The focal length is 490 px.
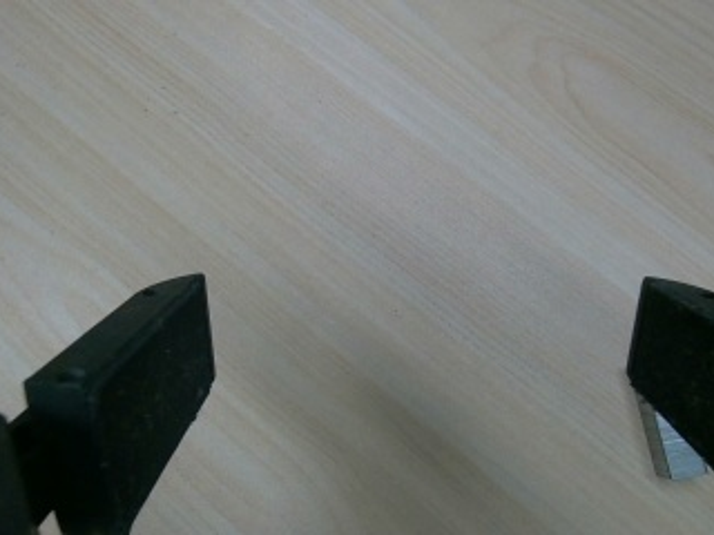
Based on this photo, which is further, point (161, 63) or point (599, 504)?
point (161, 63)

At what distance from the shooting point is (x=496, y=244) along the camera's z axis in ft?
0.57

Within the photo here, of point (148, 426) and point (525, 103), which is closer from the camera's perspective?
point (148, 426)

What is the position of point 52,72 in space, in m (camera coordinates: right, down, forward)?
(-0.117, -0.075, 0.191)

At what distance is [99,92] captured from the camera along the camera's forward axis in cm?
18.9

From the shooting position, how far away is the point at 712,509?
151 mm

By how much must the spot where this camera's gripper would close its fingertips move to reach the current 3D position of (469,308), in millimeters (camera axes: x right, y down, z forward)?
(25, 8, 56)

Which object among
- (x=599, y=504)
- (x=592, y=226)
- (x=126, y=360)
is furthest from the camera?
(x=592, y=226)

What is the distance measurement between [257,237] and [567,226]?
113mm

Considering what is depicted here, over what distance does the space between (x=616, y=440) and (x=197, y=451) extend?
0.14 meters

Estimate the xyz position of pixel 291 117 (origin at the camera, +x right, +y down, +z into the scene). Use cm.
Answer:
(-2.5, -5.8, 18.7)

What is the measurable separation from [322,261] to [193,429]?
6.9cm

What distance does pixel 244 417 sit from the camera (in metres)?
0.16

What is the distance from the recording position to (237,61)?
7.60 inches

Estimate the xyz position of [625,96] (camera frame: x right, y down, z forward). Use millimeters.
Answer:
(108, -69, 189)

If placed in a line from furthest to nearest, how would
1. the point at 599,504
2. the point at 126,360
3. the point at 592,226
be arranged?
the point at 592,226
the point at 599,504
the point at 126,360

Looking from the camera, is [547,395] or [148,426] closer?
[148,426]

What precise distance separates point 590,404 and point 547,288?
41 mm

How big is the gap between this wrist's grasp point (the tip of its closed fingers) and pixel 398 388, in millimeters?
60

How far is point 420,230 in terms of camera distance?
17.5cm

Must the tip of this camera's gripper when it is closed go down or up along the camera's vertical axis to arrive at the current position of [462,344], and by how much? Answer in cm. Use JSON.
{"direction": "down", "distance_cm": 2.0}

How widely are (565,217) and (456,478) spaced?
0.10 m

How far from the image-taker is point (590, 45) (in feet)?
0.64

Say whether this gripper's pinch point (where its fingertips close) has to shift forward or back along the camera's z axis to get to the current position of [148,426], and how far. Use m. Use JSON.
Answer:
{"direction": "back", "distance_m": 0.038}

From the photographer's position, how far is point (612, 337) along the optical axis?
0.542ft

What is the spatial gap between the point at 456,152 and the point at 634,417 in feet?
0.37

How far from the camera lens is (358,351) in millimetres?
164
